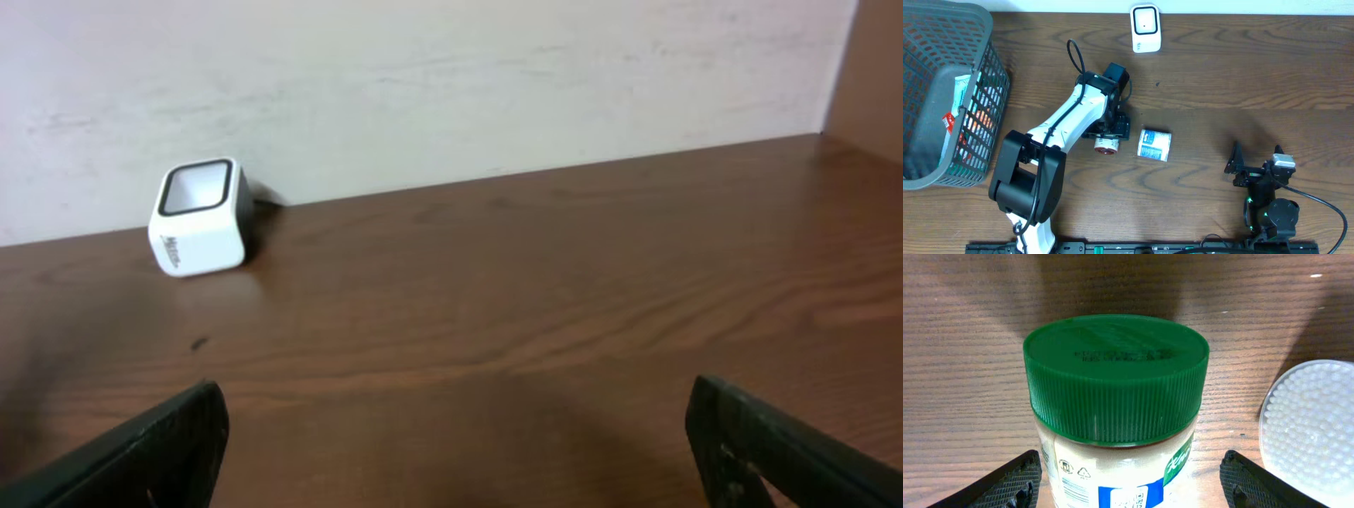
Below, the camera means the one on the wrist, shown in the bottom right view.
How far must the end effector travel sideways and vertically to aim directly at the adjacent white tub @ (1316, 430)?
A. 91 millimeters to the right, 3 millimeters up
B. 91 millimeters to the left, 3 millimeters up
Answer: A
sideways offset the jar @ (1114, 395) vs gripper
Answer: 3 millimeters to the left
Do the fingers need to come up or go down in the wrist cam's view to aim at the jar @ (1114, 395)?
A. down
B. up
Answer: B
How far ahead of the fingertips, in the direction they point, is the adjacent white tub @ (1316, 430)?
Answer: 18 millimeters
